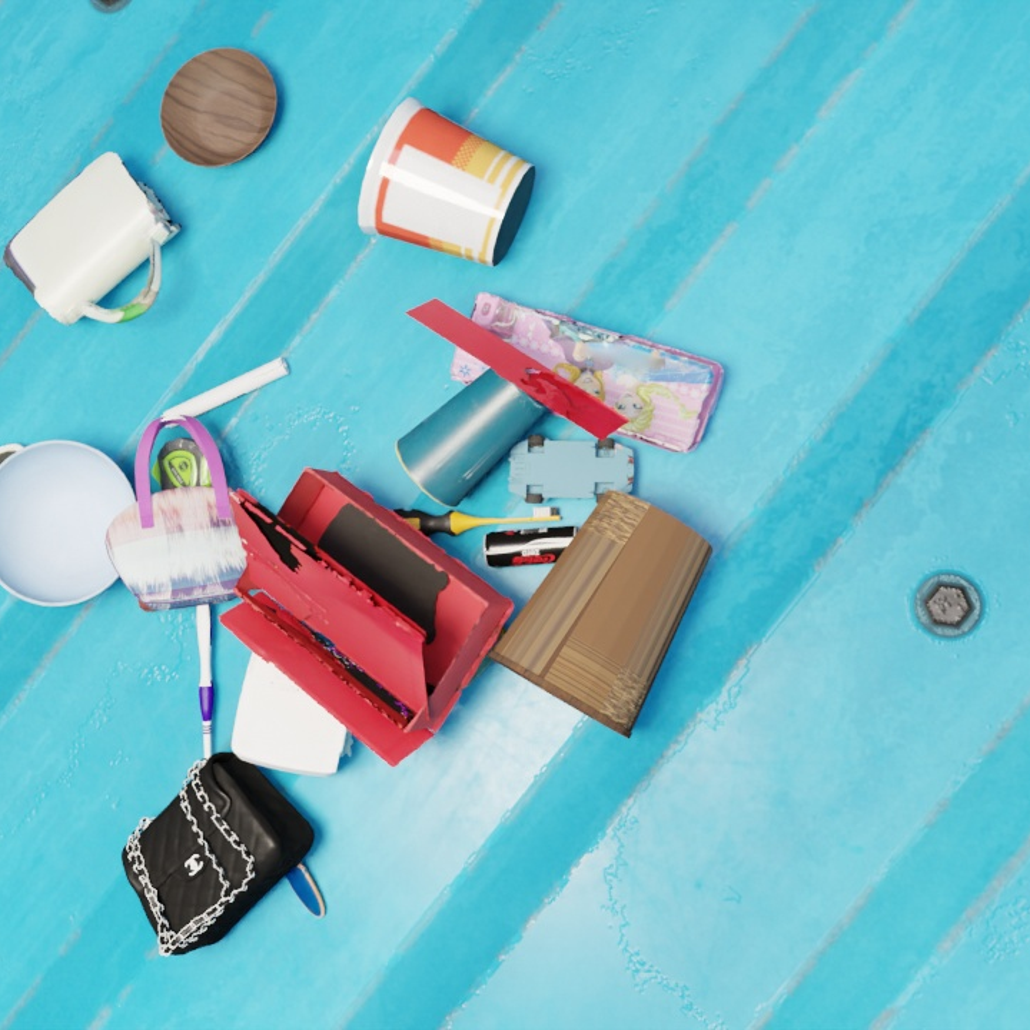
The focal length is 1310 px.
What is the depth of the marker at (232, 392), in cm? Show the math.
Edges: (164, 420), (287, 363)
Real size parallel to the image plane ≈ 12.7 cm
Size in pixels = √((287 - 164)² + (420 - 363)²) = 136 px
Distance = focal length × real size / size in pixels = 1310 × 12.7 / 136 = 122.3 cm
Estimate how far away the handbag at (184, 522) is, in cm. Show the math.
Edges: (177, 418), (175, 607)
Real size parallel to the image plane ≈ 16.9 cm
Size in pixels = √((177 - 175)² + (607 - 418)²) = 189 px
Distance = focal length × real size / size in pixels = 1310 × 16.9 / 189 = 117.1 cm
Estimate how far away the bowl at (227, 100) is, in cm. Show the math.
Edges: (220, 47), (220, 167)
Real size parallel to the image plane ≈ 11.5 cm
Size in pixels = 167 - 47 = 120 px
Distance = focal length × real size / size in pixels = 1310 × 11.5 / 120 = 125.5 cm
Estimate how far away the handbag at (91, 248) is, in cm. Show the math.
Edges: (40, 307), (156, 196)
Real size parallel to the image plane ≈ 15.1 cm
Size in pixels = √((156 - 40)² + (307 - 196)²) = 161 px
Distance = focal length × real size / size in pixels = 1310 × 15.1 / 161 = 122.9 cm
